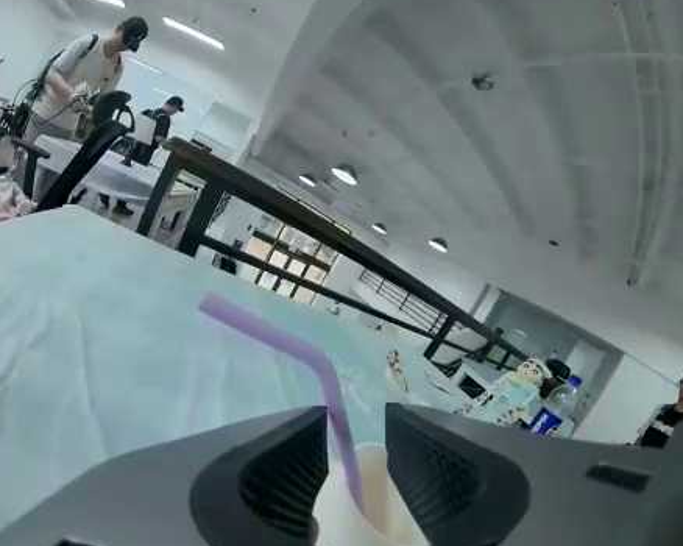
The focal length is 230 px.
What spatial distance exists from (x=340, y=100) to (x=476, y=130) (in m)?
2.678

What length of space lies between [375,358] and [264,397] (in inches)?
16.05

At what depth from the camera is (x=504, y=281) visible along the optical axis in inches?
193.27

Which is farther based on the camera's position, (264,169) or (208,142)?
(264,169)

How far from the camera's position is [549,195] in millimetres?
3128

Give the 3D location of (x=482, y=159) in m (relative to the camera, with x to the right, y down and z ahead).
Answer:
(2.449, -2.073, 3.611)

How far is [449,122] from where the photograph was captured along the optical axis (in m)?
3.279

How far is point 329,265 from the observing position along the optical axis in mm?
8652

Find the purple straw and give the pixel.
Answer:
[286, 340]

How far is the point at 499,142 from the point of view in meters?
2.977

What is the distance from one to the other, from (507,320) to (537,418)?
260.23 inches

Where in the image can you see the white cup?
[368, 528]

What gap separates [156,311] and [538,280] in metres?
6.168

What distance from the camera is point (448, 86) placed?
2.619m

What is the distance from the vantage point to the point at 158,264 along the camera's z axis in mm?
441

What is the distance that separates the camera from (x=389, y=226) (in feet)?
26.054

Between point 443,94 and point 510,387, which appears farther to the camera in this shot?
point 443,94

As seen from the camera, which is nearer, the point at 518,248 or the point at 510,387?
the point at 510,387

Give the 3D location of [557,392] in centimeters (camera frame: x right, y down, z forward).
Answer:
(47.1, 25.2, 35.4)
